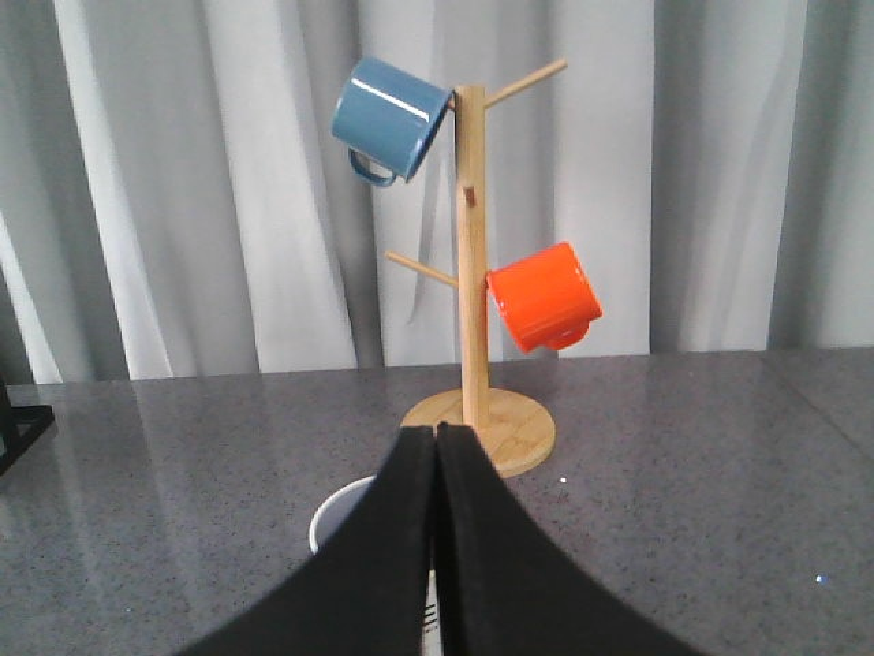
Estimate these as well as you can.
how far is the cup at 389,112 off the gripper centerline, left or right?
A. right: 3.5cm
B. left: 3.5cm
-> B
How far in front of the end effector tip, along its axis, is the cup at 389,112?
A. 37.6cm
B. 79.1cm
-> A
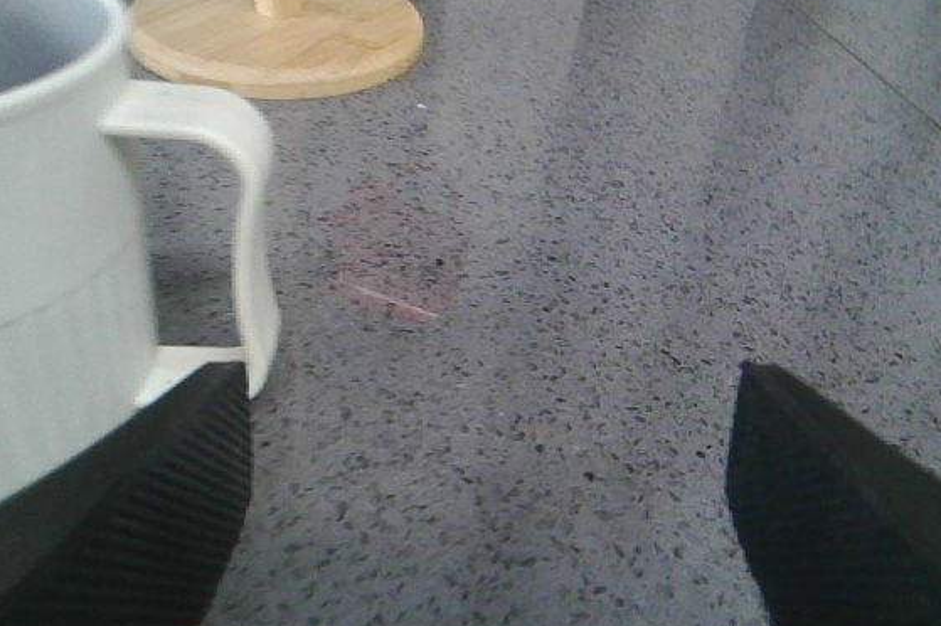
how far is the cup at 61,355 off the gripper centerline, left or right?
A. left: 8.5cm
B. right: 8.5cm
-> A
How far in front of the end effector tip, along its axis, is the cup at 61,355?
A. 6.5cm
B. 4.1cm
C. 10.4cm
-> B
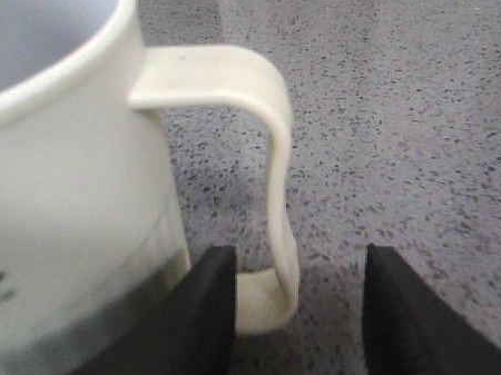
how far is the cup at 65,239 off the gripper centerline, left or right?
A. right: 4.1cm
B. left: 4.1cm
-> B
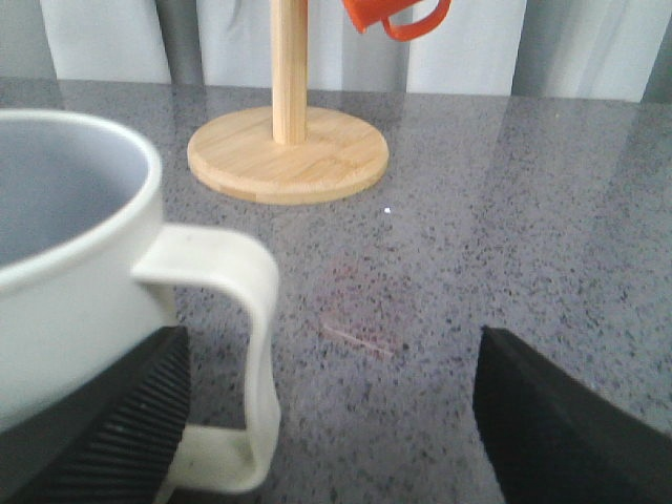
how far is the cup at 91,257 off the gripper centerline, left or right?
A. left: 4.6cm
B. right: 4.6cm
-> A
